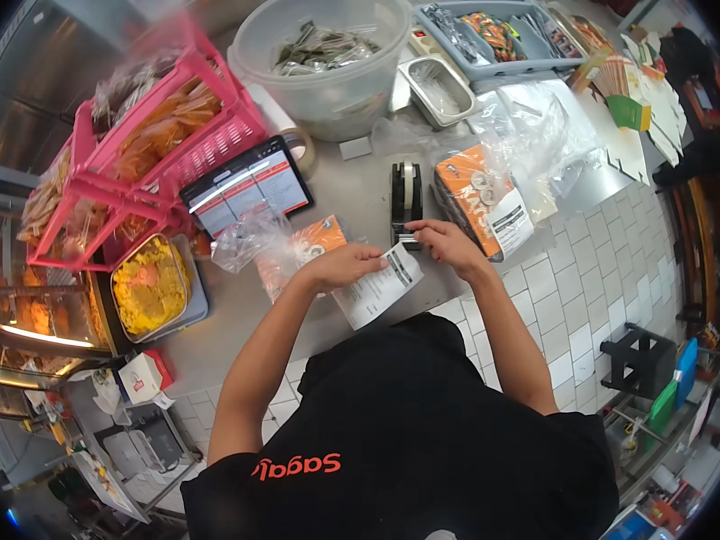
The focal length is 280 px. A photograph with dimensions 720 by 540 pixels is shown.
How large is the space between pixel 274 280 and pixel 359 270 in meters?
0.185

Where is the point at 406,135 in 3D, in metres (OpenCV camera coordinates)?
(0.088, -0.251, 0.471)

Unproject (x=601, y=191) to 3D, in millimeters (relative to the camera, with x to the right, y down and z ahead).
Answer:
(682, -215, 533)

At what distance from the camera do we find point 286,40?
410mm

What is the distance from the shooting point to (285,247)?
0.468 metres

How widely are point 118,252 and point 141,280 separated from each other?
0.234 meters

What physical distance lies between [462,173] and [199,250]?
1.937 ft

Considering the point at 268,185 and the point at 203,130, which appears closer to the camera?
the point at 203,130

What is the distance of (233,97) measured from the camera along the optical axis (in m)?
0.355

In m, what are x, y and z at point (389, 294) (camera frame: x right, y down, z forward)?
(0.048, 0.040, 0.452)

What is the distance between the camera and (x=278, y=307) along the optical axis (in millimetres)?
374

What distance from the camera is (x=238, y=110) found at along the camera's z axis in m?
0.388

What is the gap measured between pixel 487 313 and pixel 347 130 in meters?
0.427

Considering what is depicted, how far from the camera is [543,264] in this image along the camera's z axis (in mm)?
1324

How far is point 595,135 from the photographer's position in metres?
0.453

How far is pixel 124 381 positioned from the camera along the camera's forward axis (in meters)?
0.537

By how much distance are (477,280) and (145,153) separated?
2.035ft

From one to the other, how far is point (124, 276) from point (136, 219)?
15.9cm

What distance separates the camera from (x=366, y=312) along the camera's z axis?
0.442 m

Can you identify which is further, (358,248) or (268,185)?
(268,185)
